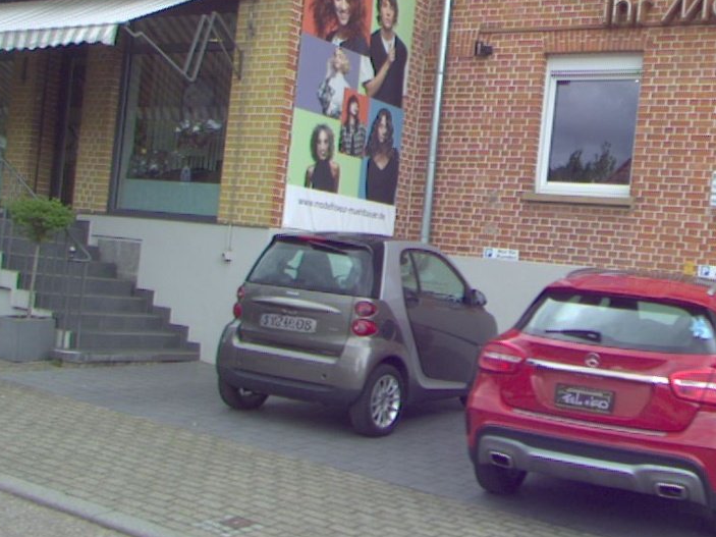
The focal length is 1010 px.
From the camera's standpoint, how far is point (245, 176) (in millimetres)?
11403

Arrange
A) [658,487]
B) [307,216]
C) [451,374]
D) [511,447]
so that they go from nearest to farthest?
[658,487] → [511,447] → [451,374] → [307,216]

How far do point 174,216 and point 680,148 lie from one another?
724 centimetres

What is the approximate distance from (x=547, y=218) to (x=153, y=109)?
657cm

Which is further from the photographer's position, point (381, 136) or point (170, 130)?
point (170, 130)

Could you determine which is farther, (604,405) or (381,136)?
(381,136)

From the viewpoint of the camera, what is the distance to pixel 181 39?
43.7ft

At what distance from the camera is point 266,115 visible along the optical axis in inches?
443

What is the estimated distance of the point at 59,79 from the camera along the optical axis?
46.0 feet

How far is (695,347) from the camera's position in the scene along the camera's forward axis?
5.51 m

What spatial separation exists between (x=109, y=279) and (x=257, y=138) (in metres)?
2.51

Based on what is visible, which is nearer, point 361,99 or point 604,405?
point 604,405

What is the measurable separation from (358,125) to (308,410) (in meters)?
4.06

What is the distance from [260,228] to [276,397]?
307 centimetres

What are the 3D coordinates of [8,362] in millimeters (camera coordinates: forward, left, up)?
(10432, 3355, -891)

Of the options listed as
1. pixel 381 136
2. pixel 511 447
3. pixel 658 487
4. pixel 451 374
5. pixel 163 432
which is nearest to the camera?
pixel 658 487

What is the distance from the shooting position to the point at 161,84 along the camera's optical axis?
13.8m

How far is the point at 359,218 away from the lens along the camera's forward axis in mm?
12176

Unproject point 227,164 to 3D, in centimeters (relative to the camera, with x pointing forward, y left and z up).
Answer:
(1157, 141, 111)

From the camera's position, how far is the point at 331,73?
457 inches

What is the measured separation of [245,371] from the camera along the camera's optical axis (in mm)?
8411

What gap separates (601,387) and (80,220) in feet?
29.0

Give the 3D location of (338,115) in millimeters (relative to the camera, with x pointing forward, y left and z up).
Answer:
(11746, 184, 1681)
